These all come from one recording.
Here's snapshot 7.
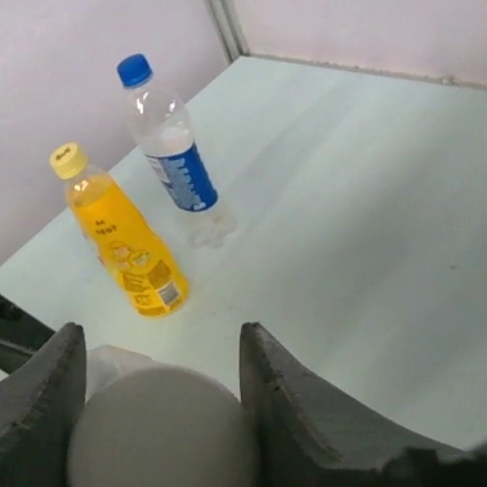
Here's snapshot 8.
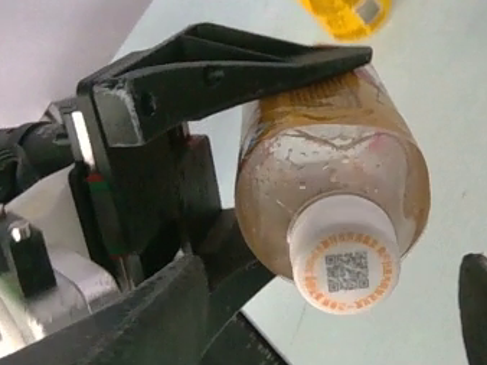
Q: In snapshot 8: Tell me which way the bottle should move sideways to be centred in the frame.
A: Left.
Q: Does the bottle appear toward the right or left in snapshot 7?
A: Left.
